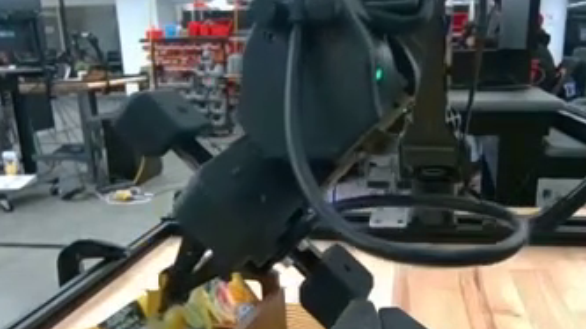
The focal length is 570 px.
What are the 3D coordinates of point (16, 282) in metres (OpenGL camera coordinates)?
(-1.236, -0.533, -2.588)

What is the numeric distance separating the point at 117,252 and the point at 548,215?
1.741 ft

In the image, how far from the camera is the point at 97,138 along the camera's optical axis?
4.275 m

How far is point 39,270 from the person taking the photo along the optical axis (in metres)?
2.710

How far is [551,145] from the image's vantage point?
1.013 meters

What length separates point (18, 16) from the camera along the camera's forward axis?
3.831m

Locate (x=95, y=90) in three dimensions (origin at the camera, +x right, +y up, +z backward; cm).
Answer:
(-140.6, 51.6, -427.6)

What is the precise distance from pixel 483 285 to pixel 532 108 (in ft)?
1.674

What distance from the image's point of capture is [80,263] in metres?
0.671

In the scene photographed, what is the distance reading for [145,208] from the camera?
11.442ft

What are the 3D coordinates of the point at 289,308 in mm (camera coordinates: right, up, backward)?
(-3, -137, -530)

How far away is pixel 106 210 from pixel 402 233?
10.123 ft

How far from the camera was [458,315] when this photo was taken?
1.686 ft

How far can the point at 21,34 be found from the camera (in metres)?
3.858

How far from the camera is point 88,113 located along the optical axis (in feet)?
14.046

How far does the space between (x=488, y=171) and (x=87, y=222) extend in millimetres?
2794

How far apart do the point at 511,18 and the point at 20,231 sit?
2.922m

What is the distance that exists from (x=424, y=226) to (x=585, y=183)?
0.678ft
